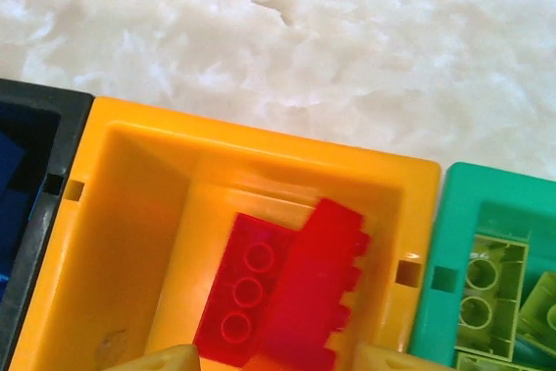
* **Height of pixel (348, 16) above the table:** 0cm
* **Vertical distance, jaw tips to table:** 10cm
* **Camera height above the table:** 20cm
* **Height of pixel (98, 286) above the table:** 6cm
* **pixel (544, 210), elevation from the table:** 8cm
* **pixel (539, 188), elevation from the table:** 8cm
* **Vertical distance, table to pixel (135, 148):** 7cm
